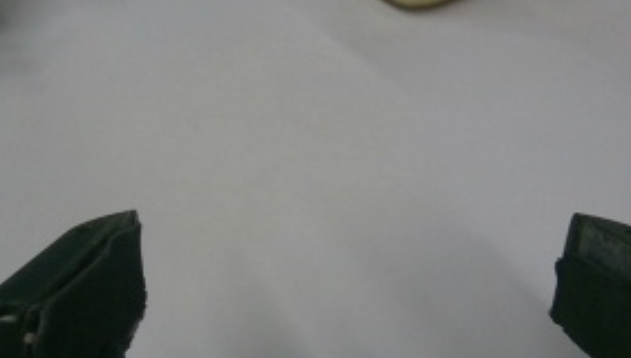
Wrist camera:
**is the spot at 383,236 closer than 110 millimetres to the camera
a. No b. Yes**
a

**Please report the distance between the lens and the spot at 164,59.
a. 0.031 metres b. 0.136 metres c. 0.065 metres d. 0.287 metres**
d

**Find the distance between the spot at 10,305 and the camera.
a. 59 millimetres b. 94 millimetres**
a

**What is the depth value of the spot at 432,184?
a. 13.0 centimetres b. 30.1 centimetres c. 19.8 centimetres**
c

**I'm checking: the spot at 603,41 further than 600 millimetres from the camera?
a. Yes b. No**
b

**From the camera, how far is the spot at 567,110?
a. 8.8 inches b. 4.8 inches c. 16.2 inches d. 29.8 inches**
a

